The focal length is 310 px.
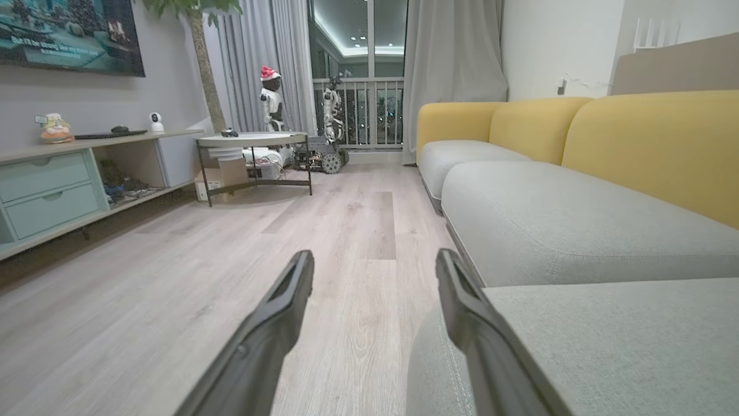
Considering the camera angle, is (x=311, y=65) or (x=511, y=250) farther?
(x=311, y=65)

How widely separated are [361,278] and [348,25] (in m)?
3.370

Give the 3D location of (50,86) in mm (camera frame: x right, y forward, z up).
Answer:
(-1668, 1577, 636)

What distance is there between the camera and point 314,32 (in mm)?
3580

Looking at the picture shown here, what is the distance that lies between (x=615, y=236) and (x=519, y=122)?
1.610 m

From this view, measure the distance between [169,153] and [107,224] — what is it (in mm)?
574

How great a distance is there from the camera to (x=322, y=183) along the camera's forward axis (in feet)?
8.981

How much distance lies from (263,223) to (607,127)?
5.738 feet

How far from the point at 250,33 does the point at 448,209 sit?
2928mm

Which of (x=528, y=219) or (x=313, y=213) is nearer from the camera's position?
(x=528, y=219)

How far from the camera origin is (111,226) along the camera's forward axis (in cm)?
186.5

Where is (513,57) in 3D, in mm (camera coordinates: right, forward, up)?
(1379, 2962, 1440)

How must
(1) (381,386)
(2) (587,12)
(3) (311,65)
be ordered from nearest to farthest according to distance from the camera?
(1) (381,386)
(2) (587,12)
(3) (311,65)

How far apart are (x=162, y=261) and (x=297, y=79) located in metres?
2.644

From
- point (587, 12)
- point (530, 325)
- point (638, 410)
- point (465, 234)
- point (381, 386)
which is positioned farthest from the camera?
point (587, 12)

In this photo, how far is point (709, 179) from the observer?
816 millimetres

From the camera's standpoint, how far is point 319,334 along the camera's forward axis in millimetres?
908

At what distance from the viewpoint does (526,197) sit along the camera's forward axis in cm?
93.5

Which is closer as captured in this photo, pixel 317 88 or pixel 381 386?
pixel 381 386

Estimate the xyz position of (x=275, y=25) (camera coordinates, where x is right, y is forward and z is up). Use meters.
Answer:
(-0.999, 3.294, 1.934)

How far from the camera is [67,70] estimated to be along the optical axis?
1.609 metres

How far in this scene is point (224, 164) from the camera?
218.0cm

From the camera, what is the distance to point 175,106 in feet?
8.142
